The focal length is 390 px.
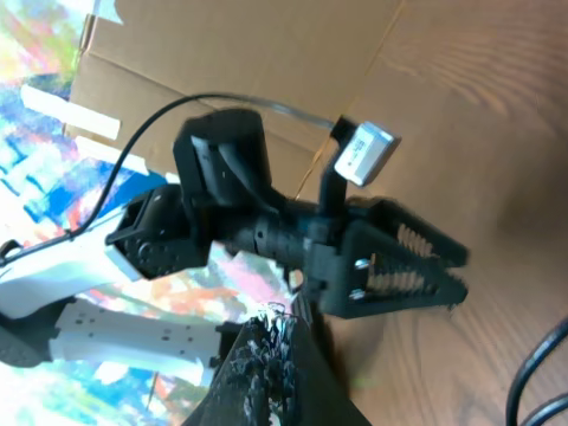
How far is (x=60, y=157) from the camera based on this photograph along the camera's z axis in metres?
0.95

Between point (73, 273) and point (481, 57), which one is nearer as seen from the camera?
point (73, 273)

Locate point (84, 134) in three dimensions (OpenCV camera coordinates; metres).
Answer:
(-0.495, -0.195, 0.926)

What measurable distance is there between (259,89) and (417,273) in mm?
739

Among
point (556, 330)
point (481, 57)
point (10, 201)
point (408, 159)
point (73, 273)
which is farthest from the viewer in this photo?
point (10, 201)

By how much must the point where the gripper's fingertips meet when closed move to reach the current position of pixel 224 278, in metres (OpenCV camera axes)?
(-0.180, 0.168, 1.084)

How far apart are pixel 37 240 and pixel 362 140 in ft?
3.63

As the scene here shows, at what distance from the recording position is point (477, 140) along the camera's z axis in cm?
45.0

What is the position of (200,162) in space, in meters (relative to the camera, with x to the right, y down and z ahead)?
(-0.063, -0.038, 0.285)

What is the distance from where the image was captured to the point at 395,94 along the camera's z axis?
2.313ft

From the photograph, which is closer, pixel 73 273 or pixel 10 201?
pixel 73 273

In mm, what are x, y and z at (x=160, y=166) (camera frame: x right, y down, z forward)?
(-321, -121, 981)

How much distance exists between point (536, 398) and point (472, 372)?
0.06 metres

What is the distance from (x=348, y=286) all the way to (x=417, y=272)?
44 mm

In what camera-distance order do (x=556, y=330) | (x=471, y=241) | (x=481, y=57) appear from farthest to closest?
(x=481, y=57) → (x=471, y=241) → (x=556, y=330)

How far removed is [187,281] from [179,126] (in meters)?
0.49

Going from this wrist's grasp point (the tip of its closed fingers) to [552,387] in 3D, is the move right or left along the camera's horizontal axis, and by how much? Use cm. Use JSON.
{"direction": "right", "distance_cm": 19.3}

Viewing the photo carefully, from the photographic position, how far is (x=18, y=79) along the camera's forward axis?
0.86 m

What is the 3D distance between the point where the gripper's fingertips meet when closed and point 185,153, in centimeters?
21.5

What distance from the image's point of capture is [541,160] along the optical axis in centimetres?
35.7

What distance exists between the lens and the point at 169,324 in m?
0.48

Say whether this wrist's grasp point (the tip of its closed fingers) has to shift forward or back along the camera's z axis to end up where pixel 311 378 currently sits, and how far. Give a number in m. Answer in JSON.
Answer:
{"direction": "back", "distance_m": 0.027}

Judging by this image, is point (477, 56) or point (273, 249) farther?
point (477, 56)

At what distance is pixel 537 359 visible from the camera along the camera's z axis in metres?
0.29

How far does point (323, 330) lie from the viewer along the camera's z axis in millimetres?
618

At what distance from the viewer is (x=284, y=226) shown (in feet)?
0.99

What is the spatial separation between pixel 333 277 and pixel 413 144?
38.9cm
